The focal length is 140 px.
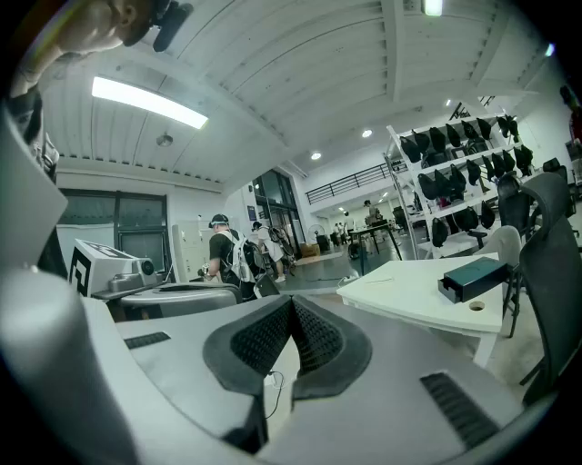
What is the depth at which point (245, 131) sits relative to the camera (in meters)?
1.811

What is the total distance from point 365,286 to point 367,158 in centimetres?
718.7

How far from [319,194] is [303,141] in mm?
4734

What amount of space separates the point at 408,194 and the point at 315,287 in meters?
6.383

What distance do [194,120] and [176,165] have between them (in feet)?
4.791

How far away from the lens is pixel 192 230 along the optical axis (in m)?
1.983

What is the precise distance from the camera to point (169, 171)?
1.991m

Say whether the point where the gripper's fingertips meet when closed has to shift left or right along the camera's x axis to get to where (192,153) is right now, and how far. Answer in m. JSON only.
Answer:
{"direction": "left", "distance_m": 1.667}

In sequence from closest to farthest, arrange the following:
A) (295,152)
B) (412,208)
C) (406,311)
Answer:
(406,311) → (295,152) → (412,208)

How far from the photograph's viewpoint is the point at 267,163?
98.81 inches

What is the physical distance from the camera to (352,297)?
69.6cm

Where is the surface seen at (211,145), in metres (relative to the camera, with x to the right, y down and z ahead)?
(-1.317, -1.335, 1.863)

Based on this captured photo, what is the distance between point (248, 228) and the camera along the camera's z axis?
3.627 m

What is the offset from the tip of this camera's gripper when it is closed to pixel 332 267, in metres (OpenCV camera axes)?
(0.979, 0.920, 3.084)

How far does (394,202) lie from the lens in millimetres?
5558

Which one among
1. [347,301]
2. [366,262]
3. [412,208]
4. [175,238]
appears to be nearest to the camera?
[347,301]

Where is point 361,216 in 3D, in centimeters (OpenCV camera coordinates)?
(322.5, -50.5, 600.7)

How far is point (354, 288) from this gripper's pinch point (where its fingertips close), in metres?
0.844

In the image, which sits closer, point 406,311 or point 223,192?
point 406,311

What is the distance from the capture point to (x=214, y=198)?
115.36 inches

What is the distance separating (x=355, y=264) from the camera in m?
2.835

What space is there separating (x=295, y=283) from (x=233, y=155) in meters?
2.815

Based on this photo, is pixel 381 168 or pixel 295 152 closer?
pixel 295 152

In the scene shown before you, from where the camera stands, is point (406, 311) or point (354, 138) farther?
point (354, 138)

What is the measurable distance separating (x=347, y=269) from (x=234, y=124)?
325.5 cm

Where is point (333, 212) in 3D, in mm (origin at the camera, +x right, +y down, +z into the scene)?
(2047, -768, 6677)

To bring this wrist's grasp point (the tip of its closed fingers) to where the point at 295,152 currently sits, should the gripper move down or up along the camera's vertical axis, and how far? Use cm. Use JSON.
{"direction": "up", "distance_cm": 141.9}
